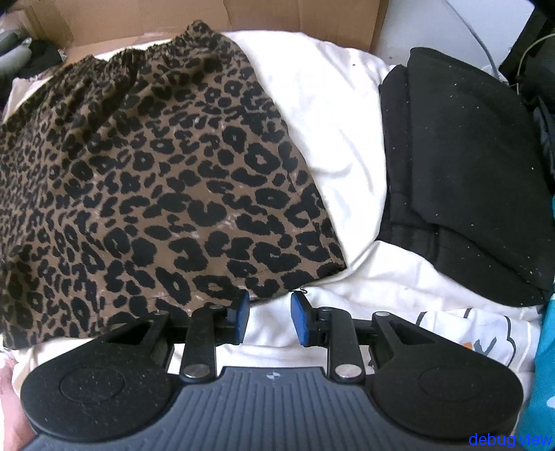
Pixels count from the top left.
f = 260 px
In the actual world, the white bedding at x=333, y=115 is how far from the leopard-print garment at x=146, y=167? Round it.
Approximately 19cm
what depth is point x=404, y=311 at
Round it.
Approximately 18cm
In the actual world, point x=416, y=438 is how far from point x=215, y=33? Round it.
Approximately 42cm
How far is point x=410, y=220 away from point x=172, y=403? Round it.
Approximately 20cm
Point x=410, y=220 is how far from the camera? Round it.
Approximately 19cm
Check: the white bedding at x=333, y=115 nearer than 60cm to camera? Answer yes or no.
Yes
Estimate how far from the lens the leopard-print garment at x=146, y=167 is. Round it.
Approximately 22cm
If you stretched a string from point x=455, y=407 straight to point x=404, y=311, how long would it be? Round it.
Approximately 15cm
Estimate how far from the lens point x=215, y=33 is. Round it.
Approximately 27cm
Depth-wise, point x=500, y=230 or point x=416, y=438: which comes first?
Point x=416, y=438
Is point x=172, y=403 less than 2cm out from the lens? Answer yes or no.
No
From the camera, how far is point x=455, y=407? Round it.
Approximately 4cm
